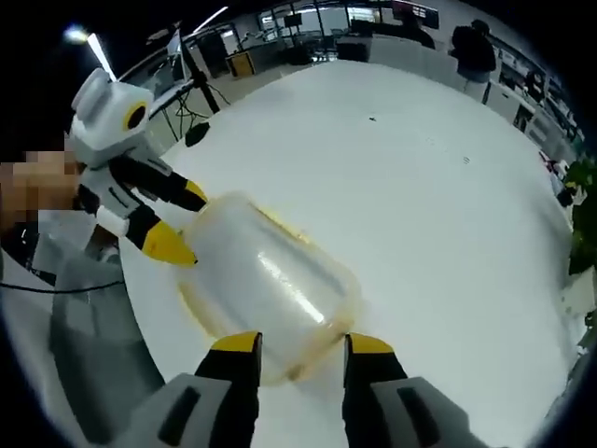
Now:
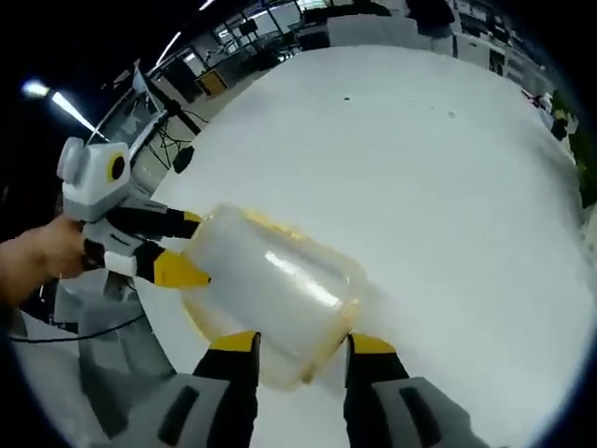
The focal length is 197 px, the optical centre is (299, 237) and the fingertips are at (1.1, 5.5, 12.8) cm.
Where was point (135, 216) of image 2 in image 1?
[138, 169]
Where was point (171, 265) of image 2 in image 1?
[164, 239]
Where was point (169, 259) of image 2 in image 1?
[163, 233]
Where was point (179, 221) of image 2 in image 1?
[180, 189]
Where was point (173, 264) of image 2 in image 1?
[167, 239]
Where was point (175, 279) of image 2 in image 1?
[164, 253]
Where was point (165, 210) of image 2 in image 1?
[169, 173]
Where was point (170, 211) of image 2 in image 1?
[173, 175]
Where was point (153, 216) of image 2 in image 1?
[155, 174]
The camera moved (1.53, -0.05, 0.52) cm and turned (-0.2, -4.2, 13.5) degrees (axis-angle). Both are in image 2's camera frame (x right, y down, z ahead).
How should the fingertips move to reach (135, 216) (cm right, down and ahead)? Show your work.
Match in image 1: (138, 169)
Lens distortion: too large to triangulate
Depth ~ 15.7 cm
Right of the camera ~ -17.6 cm
Down from the camera ~ -2.3 cm
From the fingertips = (right, down, depth) - fingertips = (-17.6, -2.3, 15.7) - (1.1, 5.5, 12.8) = (-18.7, -7.8, 2.9) cm
Between the fingers? no
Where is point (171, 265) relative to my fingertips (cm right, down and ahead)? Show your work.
Match in image 1: (164, 239)
Lens distortion: too large to triangulate
Depth ~ 13.5 cm
Right of the camera ~ -10.4 cm
Down from the camera ~ 2.3 cm
From the fingertips = (right, down, depth) - fingertips = (-10.4, 2.3, 13.5) - (1.1, 5.5, 12.8) = (-11.5, -3.2, 0.7) cm
Between the fingers? no
